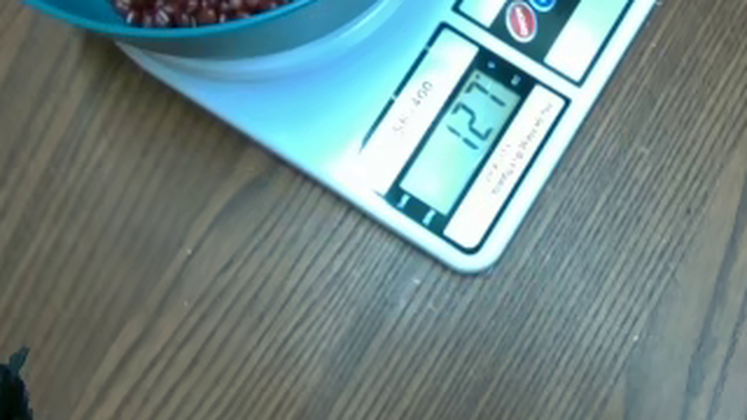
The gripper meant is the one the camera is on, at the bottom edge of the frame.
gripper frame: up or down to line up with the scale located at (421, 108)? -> down
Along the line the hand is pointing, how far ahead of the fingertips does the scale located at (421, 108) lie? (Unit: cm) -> 18.3
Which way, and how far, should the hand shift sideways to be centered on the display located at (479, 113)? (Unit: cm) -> right by 2.7
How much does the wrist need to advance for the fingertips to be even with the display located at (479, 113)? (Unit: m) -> 0.182
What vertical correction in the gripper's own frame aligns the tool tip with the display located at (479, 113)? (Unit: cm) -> down by 4.0
